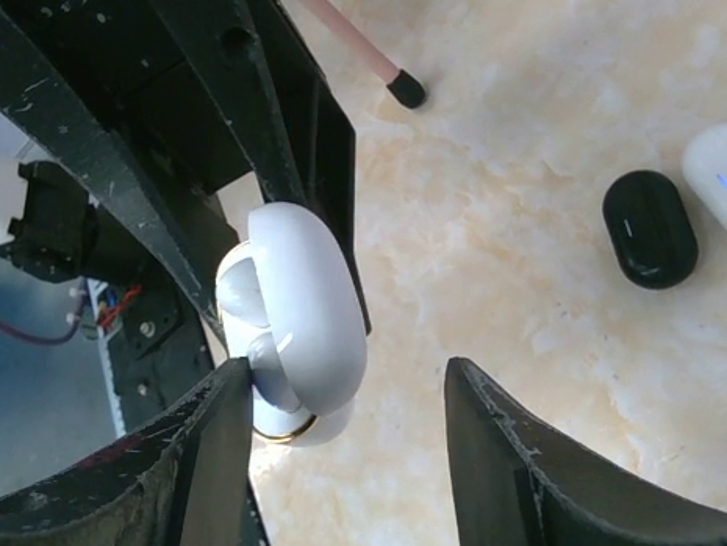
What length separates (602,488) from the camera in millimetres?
78

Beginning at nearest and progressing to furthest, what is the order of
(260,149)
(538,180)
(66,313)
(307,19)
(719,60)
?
(260,149)
(719,60)
(538,180)
(307,19)
(66,313)

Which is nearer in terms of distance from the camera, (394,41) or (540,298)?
(540,298)

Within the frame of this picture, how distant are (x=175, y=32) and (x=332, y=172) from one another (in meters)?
0.066

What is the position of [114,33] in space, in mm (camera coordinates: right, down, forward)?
(-66, -63, 179)

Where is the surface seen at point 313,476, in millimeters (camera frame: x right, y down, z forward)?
(-35, 142, 472)

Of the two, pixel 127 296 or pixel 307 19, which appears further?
pixel 127 296

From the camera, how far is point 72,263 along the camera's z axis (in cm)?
57.1

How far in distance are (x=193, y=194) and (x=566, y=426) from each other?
0.261 m

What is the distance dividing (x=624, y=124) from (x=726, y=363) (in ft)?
0.489

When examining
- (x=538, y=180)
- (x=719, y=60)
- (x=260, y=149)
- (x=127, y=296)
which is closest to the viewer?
(x=260, y=149)

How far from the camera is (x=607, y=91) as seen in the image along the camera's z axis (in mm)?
408

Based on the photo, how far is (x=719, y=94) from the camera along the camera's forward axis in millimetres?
367

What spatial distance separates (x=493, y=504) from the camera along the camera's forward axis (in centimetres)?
9.5

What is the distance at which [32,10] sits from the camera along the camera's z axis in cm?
16.8

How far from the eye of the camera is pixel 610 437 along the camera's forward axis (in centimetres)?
35.9

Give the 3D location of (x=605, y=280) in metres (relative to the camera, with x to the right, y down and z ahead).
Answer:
(0.137, 0.004, 0.381)

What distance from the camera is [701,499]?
0.326 m

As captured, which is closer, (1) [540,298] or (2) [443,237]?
(1) [540,298]

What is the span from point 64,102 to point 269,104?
51 mm

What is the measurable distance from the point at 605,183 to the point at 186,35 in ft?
0.971

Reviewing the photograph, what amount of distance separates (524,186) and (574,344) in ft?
0.349

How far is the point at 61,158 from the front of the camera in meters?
0.174
